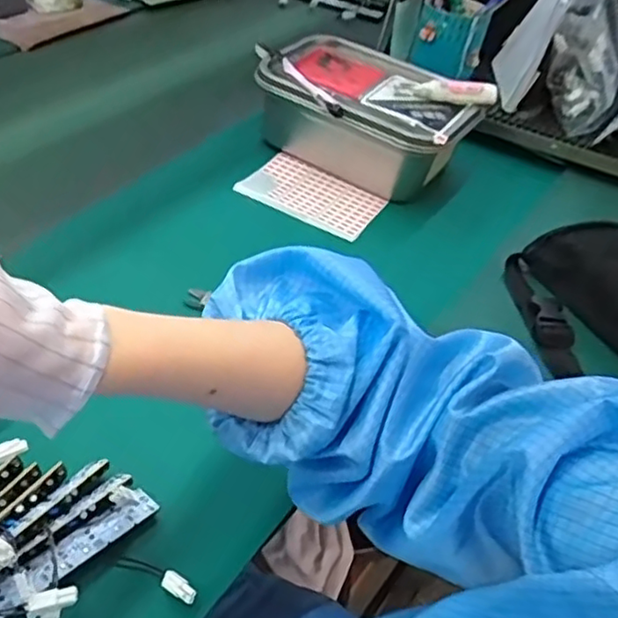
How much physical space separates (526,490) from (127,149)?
2.463ft

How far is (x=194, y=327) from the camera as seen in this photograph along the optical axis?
1.107ft

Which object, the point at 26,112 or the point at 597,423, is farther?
the point at 26,112

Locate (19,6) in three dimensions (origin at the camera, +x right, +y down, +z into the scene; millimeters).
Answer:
(-467, -485, 1053)

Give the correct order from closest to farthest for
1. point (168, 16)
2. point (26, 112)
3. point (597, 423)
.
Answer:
point (597, 423)
point (26, 112)
point (168, 16)

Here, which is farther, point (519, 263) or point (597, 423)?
point (519, 263)

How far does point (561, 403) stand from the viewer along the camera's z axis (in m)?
0.351

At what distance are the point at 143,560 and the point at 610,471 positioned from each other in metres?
0.277

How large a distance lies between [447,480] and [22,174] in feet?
2.338

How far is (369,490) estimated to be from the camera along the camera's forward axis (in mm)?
364

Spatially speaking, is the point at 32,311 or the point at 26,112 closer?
the point at 32,311

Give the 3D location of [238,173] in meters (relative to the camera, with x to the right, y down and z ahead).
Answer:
(-0.091, -0.169, 0.838)

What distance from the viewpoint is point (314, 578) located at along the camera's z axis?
0.766 metres

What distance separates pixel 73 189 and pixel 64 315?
64.6cm

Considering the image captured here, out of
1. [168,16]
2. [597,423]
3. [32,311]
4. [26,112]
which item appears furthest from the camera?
[168,16]

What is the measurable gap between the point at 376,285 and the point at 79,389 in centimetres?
17.8

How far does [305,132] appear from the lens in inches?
30.90

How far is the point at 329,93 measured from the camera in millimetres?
742

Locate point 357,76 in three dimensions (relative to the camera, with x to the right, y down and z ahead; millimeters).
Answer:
(53, -273, 817)

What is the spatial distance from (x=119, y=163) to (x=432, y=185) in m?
0.415

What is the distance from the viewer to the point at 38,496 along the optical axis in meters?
0.414

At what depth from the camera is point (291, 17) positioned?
1.198 meters

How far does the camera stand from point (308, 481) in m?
0.397
